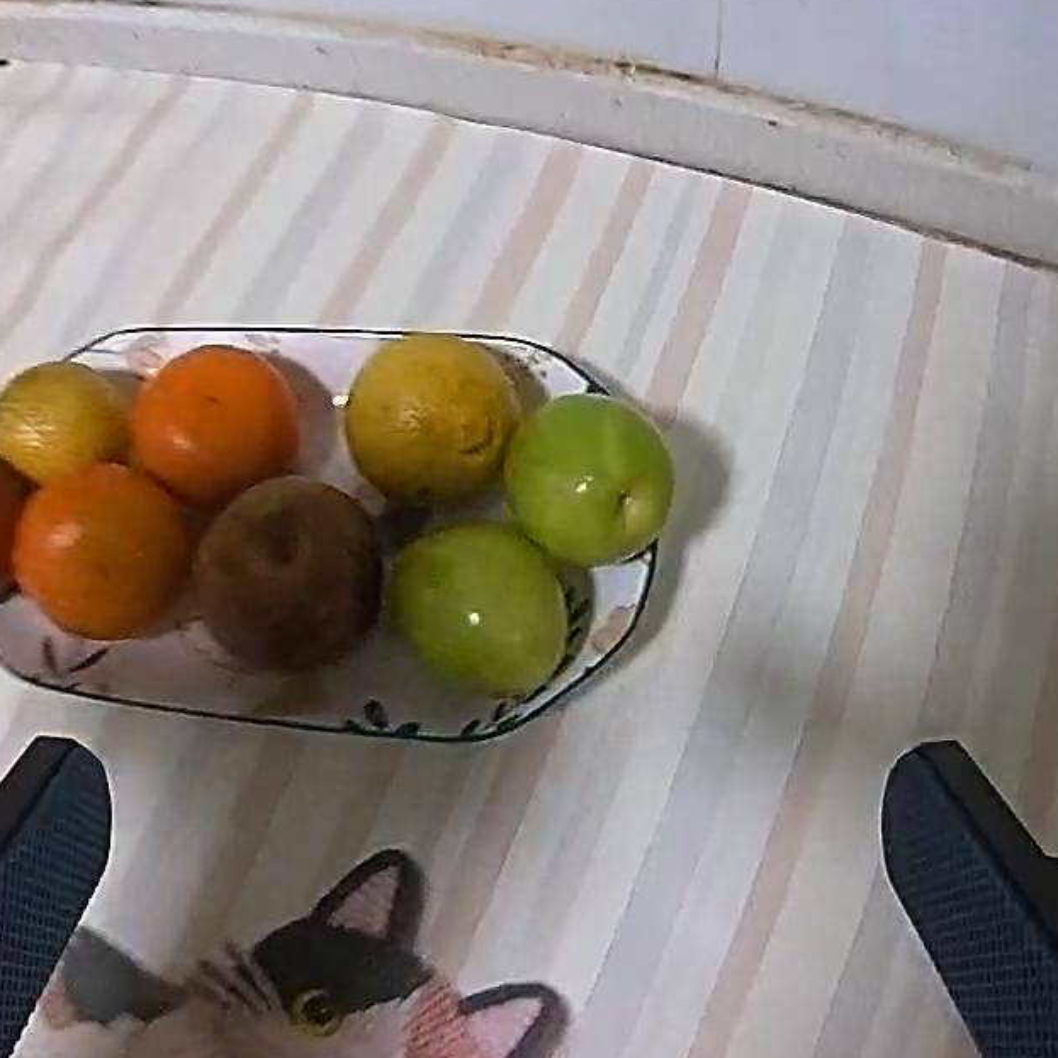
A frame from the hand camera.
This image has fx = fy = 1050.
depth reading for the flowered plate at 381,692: 35.5 centimetres
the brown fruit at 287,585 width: 6.2 centimetres
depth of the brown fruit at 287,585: 32.6 centimetres
